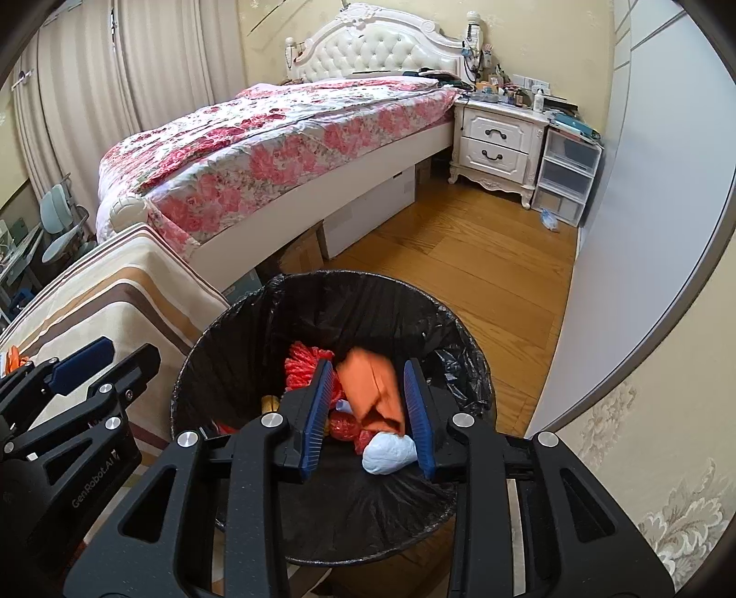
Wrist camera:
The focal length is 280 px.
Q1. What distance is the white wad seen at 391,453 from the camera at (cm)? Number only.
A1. 24.6

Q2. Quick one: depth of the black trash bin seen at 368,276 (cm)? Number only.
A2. 28.6

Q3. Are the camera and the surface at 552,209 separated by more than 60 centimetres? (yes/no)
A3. Yes

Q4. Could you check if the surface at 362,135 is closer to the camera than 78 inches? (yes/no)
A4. Yes

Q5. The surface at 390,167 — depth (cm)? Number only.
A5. 114.4

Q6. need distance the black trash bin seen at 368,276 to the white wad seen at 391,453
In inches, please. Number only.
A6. 7.1

